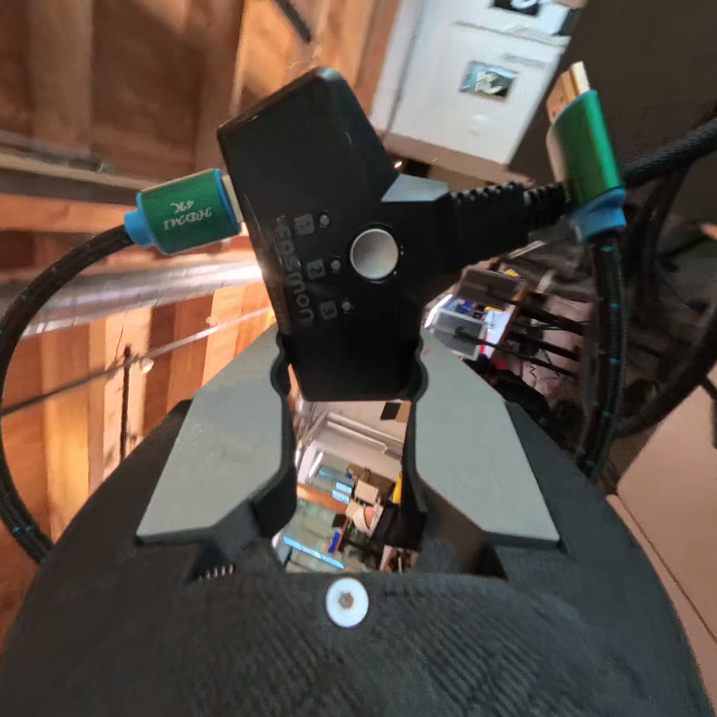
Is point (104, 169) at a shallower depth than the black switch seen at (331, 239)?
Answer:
no
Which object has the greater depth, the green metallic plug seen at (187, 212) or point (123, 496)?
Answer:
the green metallic plug seen at (187, 212)
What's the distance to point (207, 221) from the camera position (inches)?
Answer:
about 4.1 in
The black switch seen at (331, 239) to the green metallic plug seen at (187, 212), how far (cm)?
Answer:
about 4.3 cm
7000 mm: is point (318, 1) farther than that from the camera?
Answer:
no
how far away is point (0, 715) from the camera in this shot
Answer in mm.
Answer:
about 42 mm
